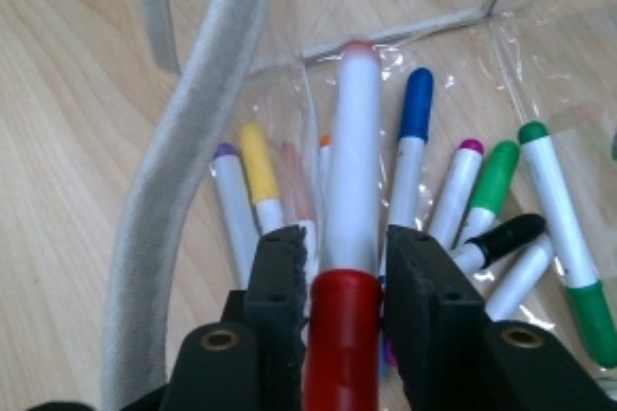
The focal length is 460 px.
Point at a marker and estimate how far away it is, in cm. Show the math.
Pixel: (569, 244)
Endpoints: (532, 124), (608, 366)
Span in the image = √((608 - 532)² + (366 - 124)²) = 254 px
Physical span ≈ 13.3 cm
Depth = focal length · physical span / span in the image = 460 · 13.3 / 254 = 24.1 cm
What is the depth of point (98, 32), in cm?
28.2
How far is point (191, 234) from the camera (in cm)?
25.8
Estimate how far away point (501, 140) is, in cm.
27.8
